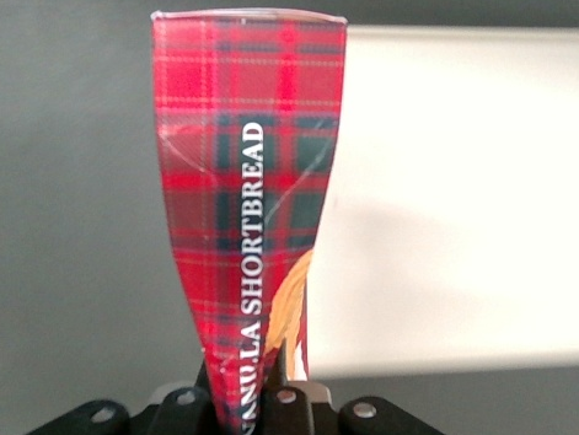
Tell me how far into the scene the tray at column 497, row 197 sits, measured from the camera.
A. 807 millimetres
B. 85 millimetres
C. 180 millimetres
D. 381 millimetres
D.

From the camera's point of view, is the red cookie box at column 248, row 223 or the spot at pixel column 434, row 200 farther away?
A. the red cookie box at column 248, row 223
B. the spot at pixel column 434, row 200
B.

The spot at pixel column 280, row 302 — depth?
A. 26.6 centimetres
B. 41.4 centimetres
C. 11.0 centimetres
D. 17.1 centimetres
C.

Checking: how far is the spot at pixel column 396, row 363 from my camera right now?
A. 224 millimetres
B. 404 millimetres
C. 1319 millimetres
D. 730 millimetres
B.

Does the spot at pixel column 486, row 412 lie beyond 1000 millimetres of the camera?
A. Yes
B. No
B.

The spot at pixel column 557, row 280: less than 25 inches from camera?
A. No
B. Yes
B.

